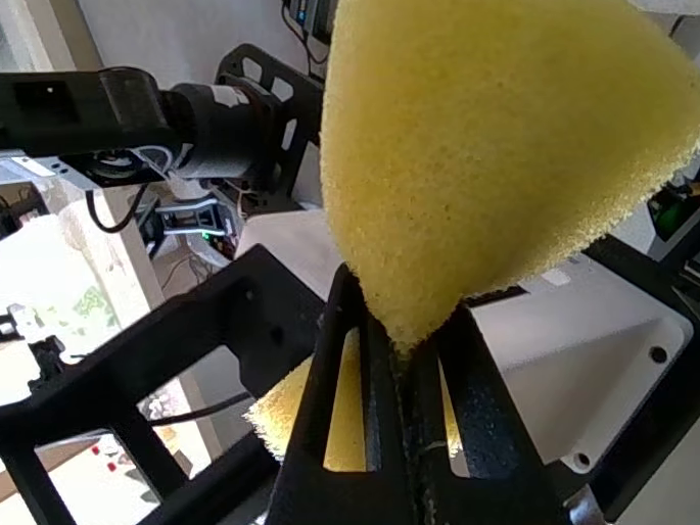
<question>How far off is the point at (175,43) from whoever took this picture in inches? Use a full sentence.</question>
<answer>In this image, the depth of the point at (175,43) is roughly 108.2 in.</answer>
<question>How far off is the point at (0,138) from whoever took this picture in inches? Use a full sentence.</question>
<answer>In this image, the depth of the point at (0,138) is roughly 18.0 in.</answer>
<question>How far off is the point at (28,26) from whoever took this picture in inches? Use a full sentence.</question>
<answer>In this image, the depth of the point at (28,26) is roughly 45.0 in.</answer>
<question>How far off is the point at (52,295) from whoever took this picture in inches? Use a full sentence.</question>
<answer>In this image, the depth of the point at (52,295) is roughly 66.5 in.</answer>
<question>How far off is the point at (220,499) from whoever took this picture in inches? Use a full sentence.</question>
<answer>In this image, the depth of the point at (220,499) is roughly 9.2 in.</answer>
<question>How far off is the point at (171,322) from whoever took this picture in inches? Use a full sentence.</question>
<answer>In this image, the depth of the point at (171,322) is roughly 11.3 in.</answer>
<question>How far is the point at (48,417) from me, looking through this camera in inches? Use a full sentence.</question>
<answer>Looking through the camera, the point at (48,417) is about 10.2 in away.</answer>
